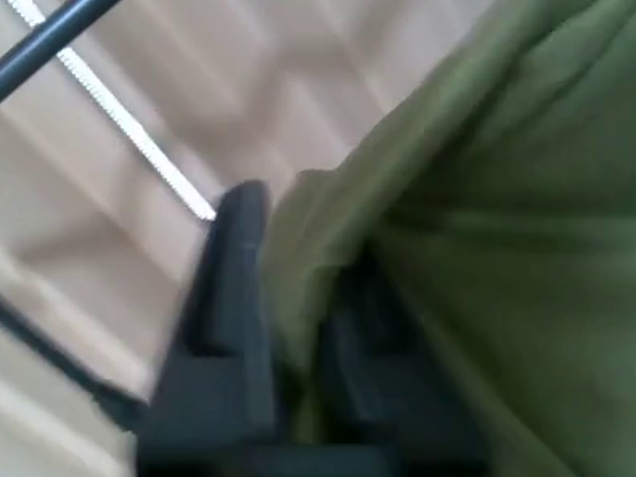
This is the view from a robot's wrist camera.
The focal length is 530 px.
From the camera's point of view, is the spot at pixel (x=95, y=265) more than 1600 millimeters away?
No.
Tell me how far it is between the spot at pixel (x=95, y=265) and the spot at pixel (x=2, y=23). Give it in millimetres.
~318 millimeters.
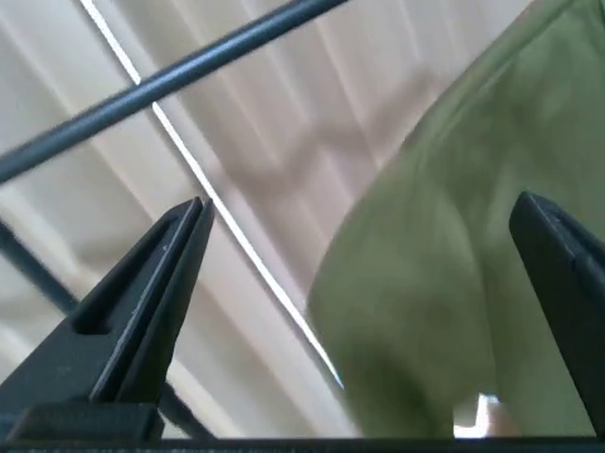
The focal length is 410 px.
From the camera's point of view, is the spot at pixel (x=140, y=37) more than 430 millimeters away?
Yes.
Tell me how far it is between the spot at pixel (x=333, y=121) and the spot at pixel (x=195, y=97). Give it in millimetres.
~208 millimeters.
